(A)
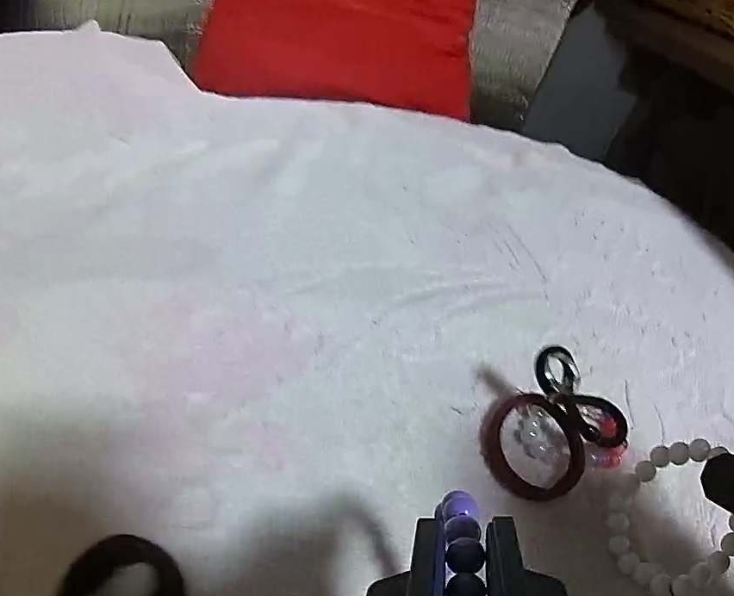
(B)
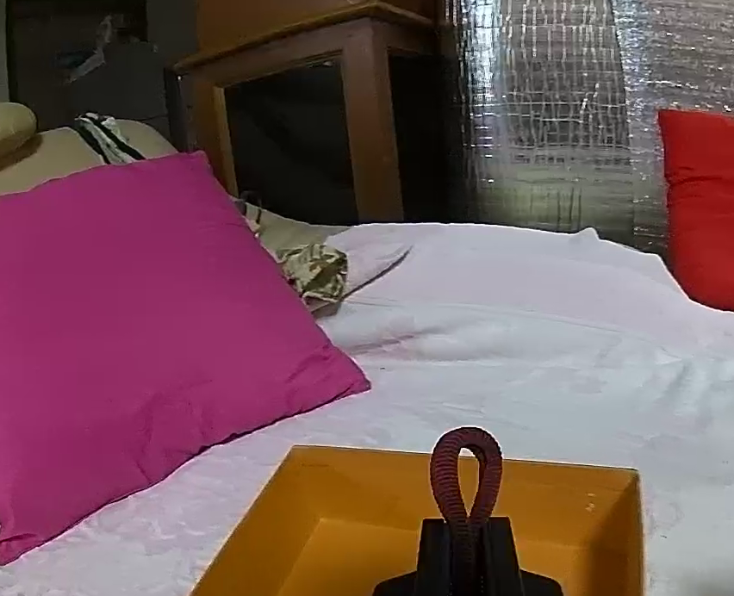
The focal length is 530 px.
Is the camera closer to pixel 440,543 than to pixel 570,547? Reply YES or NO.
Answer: YES
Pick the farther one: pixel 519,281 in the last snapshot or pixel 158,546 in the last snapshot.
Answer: pixel 519,281 in the last snapshot
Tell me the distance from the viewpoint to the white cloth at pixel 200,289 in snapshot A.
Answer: 275 millimeters
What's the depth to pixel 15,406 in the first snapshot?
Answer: 199 millimeters
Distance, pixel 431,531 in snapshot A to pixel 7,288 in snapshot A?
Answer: 273 millimeters
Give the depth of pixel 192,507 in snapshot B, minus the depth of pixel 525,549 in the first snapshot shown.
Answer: 187 millimeters
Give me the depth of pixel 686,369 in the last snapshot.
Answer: 437 millimeters
